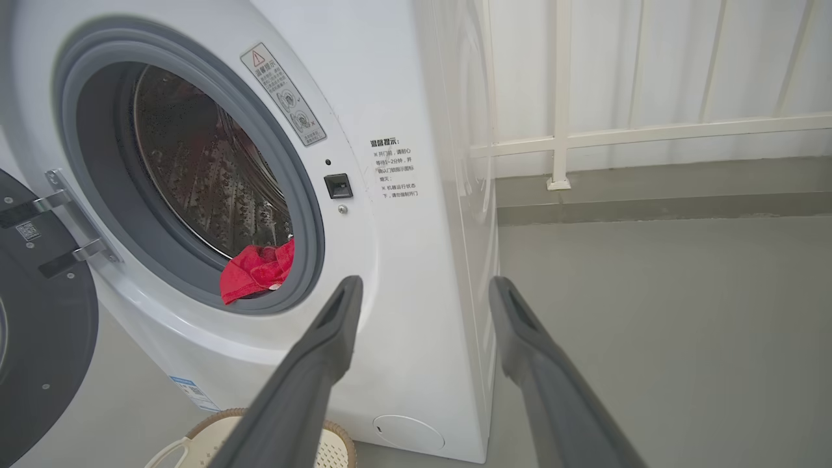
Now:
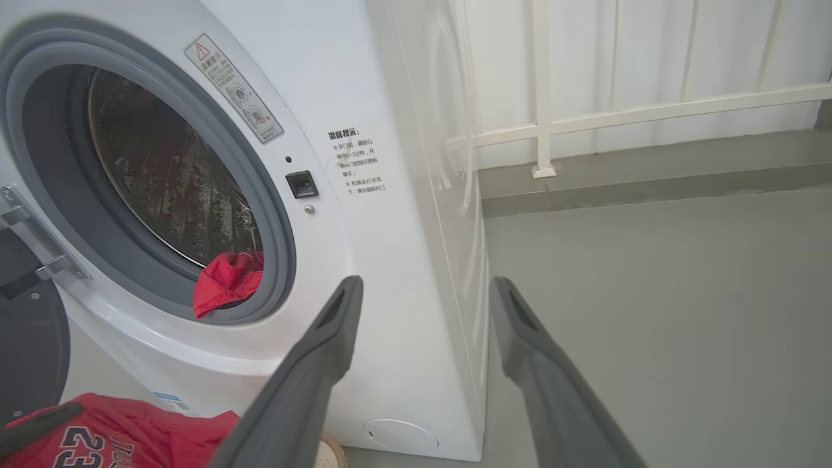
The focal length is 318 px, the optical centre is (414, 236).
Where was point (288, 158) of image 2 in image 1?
[328, 161]
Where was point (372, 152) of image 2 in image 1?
[409, 160]
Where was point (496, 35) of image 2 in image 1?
[519, 48]
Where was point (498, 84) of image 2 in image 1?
[518, 95]
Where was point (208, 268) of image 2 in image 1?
[236, 259]
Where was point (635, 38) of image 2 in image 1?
[656, 57]
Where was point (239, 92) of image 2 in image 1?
[288, 98]
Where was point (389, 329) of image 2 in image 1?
[408, 327]
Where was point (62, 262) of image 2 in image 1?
[97, 245]
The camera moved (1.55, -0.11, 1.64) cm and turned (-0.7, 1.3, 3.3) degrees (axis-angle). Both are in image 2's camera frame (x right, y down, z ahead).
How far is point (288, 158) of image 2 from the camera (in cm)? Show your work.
Match in image 1: (328, 161)
Lens distortion: small
Corrected for the turn = (328, 161) rotated by (0.7, -1.3, -3.3) degrees = (316, 162)
Parallax in x = 316 - 288 = 28 px
Pixels from centre = 316 - 414 = -98 px
Depth = (focal length * move right - pixels from centre * move ahead) / parallax = (318 * 1.55 - (-98) * 1.64) / 28 = (492.9 - (-160.72)) / 28 = 653.62 / 28 = 23.3 cm
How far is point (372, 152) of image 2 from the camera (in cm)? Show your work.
Match in image 1: (409, 160)
Lens distortion: small
Corrected for the turn = (409, 160) rotated by (0.7, -1.3, -3.3) degrees = (397, 156)
Parallax in x = 397 - 372 = 25 px
Pixels from centre = 397 - 414 = -17 px
Depth = (focal length * move right - pixels from centre * move ahead) / parallax = (318 * 1.55 - (-17) * 1.64) / 25 = (492.9 - (-27.88)) / 25 = 520.78 / 25 = 20.8 cm
